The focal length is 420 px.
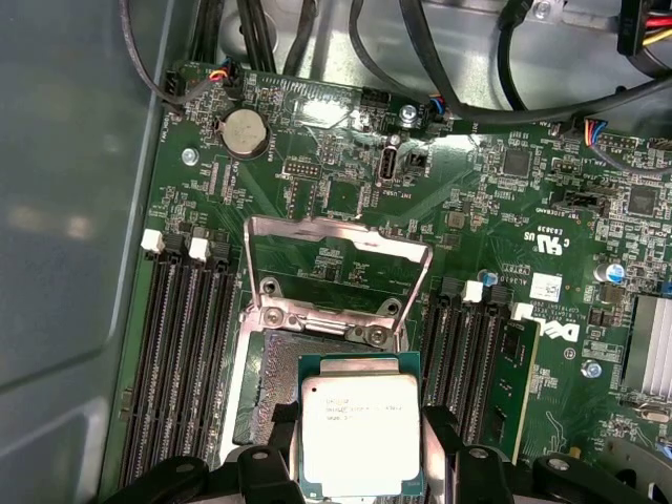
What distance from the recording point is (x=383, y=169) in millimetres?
177

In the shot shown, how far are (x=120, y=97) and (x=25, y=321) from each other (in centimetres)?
9.0

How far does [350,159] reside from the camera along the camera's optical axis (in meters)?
0.188

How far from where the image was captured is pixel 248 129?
184mm

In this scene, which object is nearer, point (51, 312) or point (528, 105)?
point (51, 312)

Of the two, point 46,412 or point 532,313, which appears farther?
point 532,313

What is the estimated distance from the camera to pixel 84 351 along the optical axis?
0.541 ft

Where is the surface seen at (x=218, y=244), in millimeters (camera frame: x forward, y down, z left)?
(175, -6, 49)

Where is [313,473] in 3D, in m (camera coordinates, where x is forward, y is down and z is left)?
(0.140, 0.073, 0.008)

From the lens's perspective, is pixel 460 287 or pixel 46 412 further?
pixel 460 287

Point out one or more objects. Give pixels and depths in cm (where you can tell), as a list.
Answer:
- socket (276,373): 18.4 cm
- chip (360,431): 14.0 cm
- cover (338,223)

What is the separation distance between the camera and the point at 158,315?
187mm

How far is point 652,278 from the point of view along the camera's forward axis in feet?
0.603

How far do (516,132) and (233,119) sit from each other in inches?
4.99

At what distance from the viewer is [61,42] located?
0.128 m

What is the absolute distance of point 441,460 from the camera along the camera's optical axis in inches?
4.48

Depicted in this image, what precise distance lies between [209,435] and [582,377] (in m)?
0.170

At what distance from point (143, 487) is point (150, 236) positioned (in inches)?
4.16
